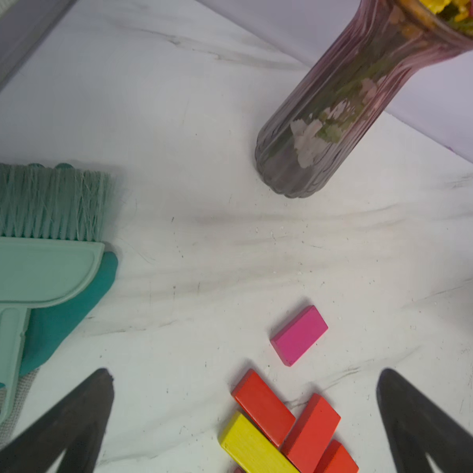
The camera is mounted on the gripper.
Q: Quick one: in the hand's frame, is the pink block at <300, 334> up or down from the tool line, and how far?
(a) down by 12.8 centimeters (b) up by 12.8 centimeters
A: a
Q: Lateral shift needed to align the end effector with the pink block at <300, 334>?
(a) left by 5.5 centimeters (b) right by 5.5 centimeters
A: b
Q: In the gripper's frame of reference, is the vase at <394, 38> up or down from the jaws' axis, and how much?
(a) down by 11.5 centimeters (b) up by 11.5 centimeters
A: b
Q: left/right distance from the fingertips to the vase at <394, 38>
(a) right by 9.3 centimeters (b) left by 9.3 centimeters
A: a
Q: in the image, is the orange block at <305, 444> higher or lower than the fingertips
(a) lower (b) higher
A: a
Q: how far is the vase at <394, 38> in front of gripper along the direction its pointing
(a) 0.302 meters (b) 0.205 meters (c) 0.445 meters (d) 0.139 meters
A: d
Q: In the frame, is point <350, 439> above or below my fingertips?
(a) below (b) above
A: a
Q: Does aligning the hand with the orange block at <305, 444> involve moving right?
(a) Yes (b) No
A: a
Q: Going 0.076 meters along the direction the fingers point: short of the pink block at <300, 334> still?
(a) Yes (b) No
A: a
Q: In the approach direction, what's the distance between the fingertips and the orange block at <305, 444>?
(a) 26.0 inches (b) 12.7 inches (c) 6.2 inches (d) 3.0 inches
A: d
